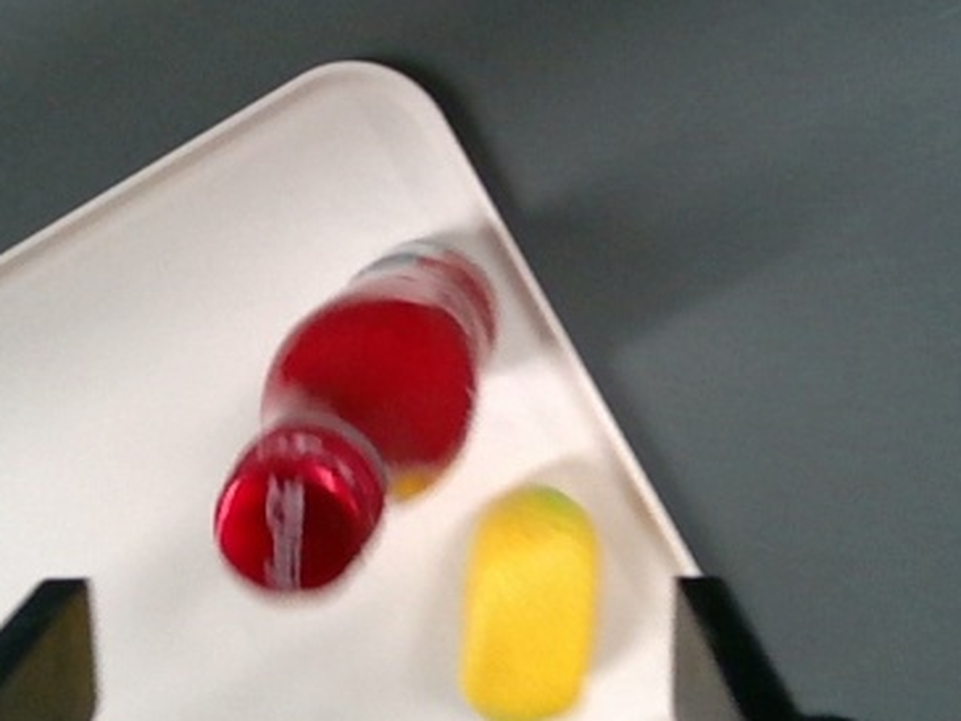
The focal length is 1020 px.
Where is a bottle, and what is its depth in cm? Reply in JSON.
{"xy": [367, 401], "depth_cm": 21.0}
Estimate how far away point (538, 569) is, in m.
0.315
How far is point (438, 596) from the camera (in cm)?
36.1
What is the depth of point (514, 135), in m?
0.343
